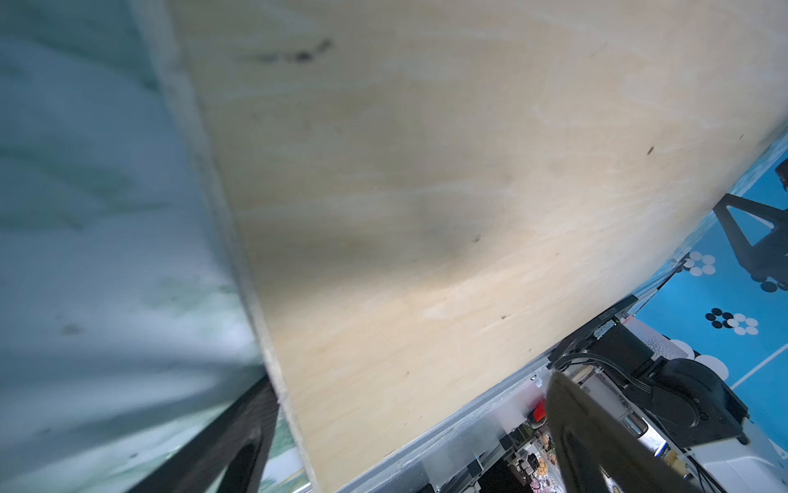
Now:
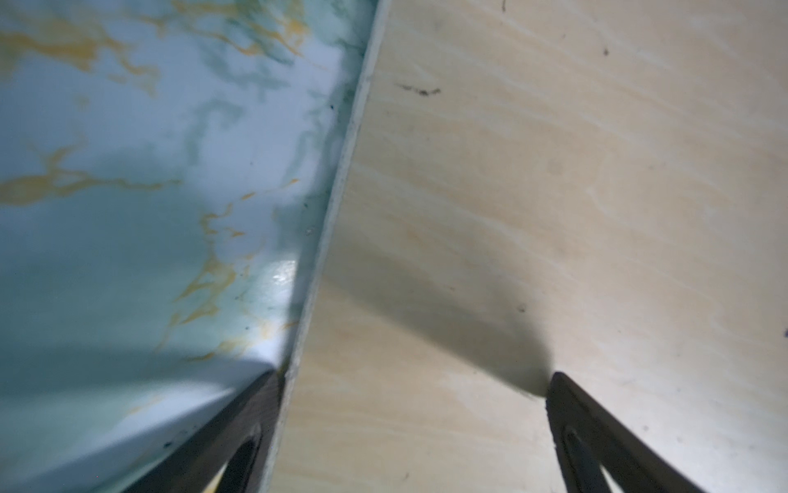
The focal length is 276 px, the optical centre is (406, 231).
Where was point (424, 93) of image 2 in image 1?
moved
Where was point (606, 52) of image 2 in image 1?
out of view
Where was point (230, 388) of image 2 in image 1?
moved
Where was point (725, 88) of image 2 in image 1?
out of view
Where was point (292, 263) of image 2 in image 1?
moved
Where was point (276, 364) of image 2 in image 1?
moved
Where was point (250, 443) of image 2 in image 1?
on the gripper
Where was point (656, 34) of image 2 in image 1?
out of view
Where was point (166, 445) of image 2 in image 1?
moved
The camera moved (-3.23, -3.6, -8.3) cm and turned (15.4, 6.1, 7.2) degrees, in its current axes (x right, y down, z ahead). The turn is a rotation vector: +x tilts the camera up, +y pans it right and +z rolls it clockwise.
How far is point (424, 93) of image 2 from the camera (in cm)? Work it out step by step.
In image 1: it moved, so can't triangulate
Estimated depth ≈ 8.5 cm
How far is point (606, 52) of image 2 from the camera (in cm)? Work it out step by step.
In image 1: out of view, so can't triangulate
Estimated depth ≈ 8.7 cm
